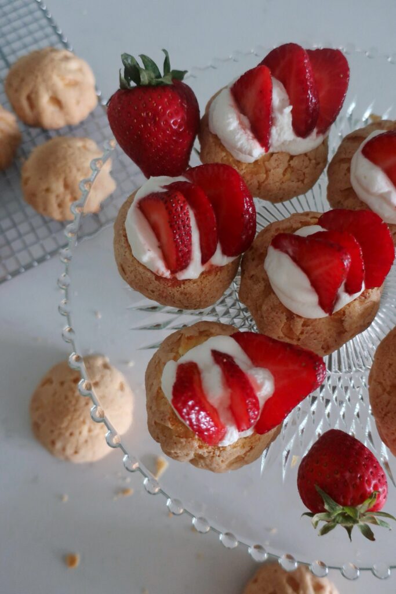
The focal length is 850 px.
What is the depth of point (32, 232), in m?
0.389
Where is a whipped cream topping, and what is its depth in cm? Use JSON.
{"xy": [243, 133], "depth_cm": 32.0}
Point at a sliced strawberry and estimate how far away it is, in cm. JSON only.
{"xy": [284, 373], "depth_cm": 29.5}
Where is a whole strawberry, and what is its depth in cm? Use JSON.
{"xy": [153, 117], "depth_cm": 31.3}
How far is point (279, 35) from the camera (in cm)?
42.4
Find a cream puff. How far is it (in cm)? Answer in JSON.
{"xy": [224, 393], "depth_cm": 28.8}
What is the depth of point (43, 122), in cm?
39.3
